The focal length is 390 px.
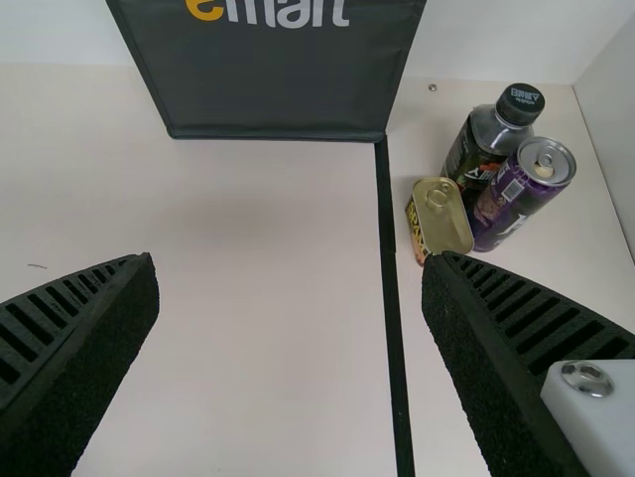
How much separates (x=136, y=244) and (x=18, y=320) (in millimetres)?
410

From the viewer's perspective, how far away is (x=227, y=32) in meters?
0.38

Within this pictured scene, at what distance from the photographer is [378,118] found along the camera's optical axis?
50.3 cm

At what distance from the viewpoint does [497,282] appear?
95 mm

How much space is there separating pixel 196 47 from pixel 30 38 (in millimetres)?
326

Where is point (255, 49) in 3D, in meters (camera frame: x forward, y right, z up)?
(0.394, -0.064, 0.191)

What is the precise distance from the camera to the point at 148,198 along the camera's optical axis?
0.49 meters

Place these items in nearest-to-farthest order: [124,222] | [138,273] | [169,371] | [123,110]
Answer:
[138,273] < [169,371] < [124,222] < [123,110]

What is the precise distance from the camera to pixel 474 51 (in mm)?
557

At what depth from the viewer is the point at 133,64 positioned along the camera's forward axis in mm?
579

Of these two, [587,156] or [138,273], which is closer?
[138,273]

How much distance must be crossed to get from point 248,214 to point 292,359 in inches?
7.22

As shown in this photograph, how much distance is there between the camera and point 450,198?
0.46 m

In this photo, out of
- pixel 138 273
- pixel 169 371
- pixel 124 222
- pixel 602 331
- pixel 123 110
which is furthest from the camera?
pixel 123 110

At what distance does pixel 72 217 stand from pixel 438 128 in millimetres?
499

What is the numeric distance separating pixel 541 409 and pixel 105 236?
19.62 inches

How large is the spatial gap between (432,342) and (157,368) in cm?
29.6

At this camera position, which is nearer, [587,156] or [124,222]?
[124,222]

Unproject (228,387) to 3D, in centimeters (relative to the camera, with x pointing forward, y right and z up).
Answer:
(40.0, -9.2, -15.4)

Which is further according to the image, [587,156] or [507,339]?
[587,156]

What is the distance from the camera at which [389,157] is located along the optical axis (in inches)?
21.00

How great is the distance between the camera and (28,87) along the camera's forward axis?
55.5 centimetres

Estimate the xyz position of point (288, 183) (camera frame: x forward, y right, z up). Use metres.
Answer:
(0.508, -0.039, 0.071)
